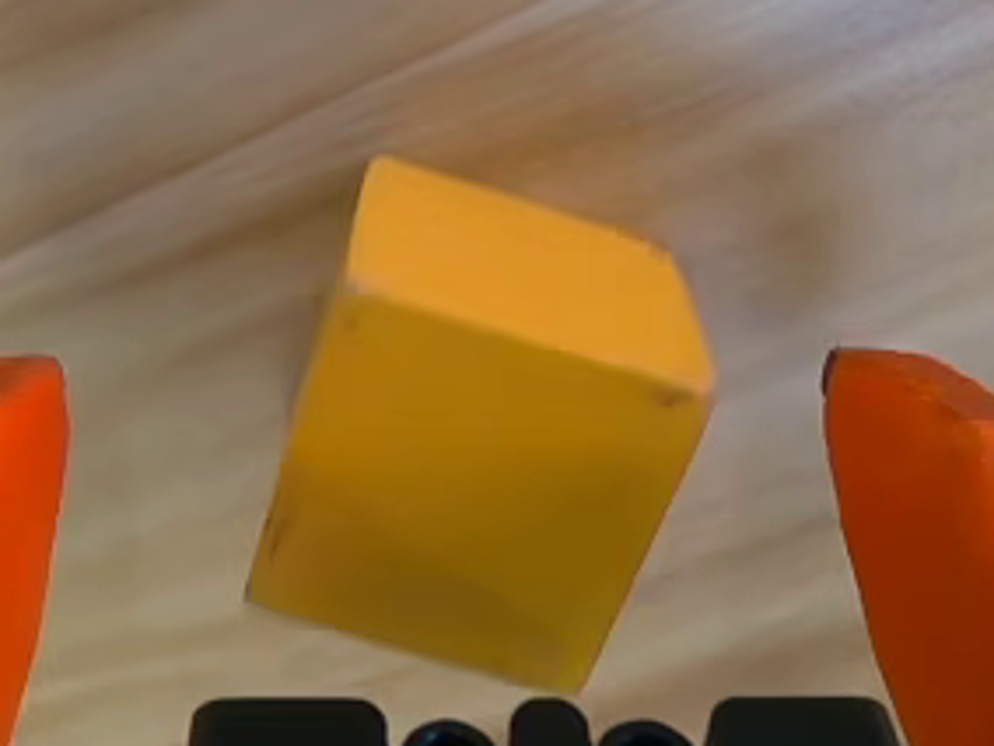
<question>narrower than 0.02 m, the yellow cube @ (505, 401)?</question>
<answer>No.</answer>
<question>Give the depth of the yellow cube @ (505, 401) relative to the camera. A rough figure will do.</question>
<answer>About 13 cm.</answer>
